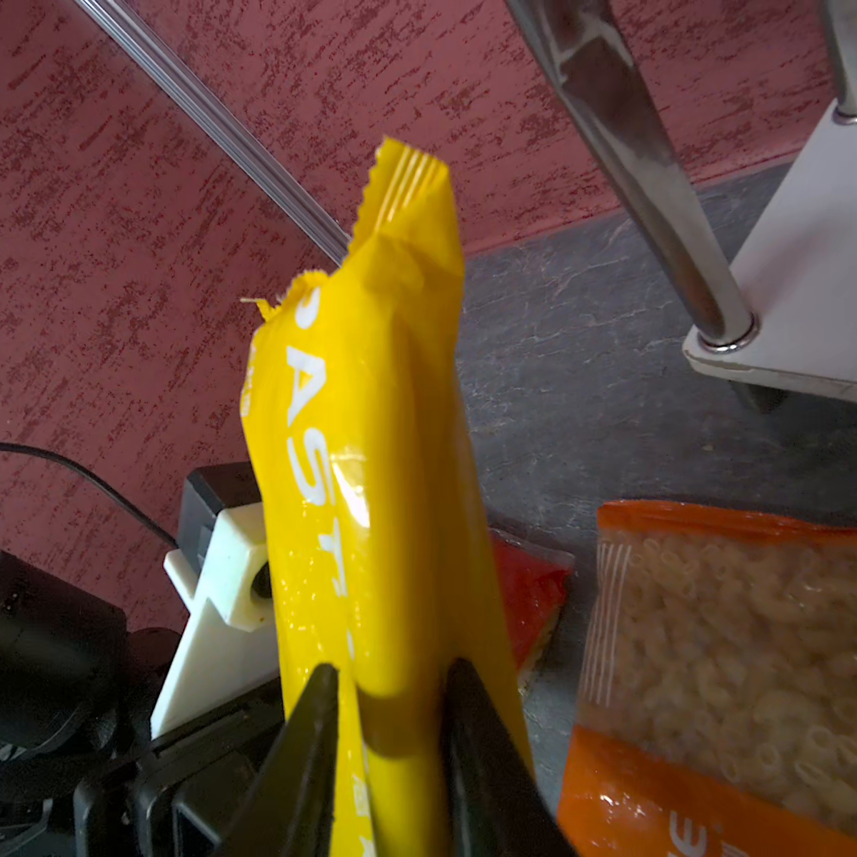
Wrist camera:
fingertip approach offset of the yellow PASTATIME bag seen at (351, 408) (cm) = 1.5
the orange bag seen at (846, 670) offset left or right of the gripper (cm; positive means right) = 18.7
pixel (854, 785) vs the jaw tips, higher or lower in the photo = lower
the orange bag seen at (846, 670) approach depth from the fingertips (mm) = 65
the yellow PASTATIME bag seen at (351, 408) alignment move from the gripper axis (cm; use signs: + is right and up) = -0.4, 5.0
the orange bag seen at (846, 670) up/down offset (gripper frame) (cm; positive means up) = -8.4
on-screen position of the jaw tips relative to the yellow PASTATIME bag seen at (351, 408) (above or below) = below
